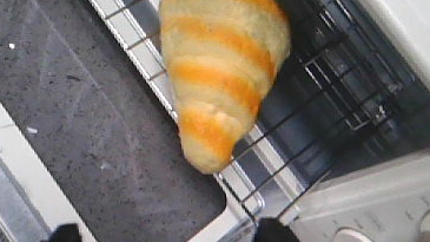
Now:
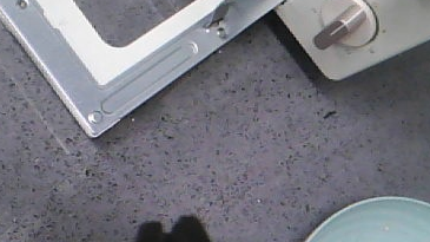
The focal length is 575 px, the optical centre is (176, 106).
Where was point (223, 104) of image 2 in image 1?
out of view
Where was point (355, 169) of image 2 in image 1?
out of view
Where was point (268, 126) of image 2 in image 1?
out of view
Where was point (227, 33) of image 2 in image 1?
out of view
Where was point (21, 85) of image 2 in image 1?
out of view
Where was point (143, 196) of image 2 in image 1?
out of view
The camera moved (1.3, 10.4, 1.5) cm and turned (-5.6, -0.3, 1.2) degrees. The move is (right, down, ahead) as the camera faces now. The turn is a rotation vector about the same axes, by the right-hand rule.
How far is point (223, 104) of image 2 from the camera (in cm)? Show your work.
Match in image 1: out of view, so can't triangulate
Depth ~ 39.0 cm
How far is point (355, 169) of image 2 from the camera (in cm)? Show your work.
Match in image 1: out of view, so can't triangulate
Depth ~ 41.4 cm
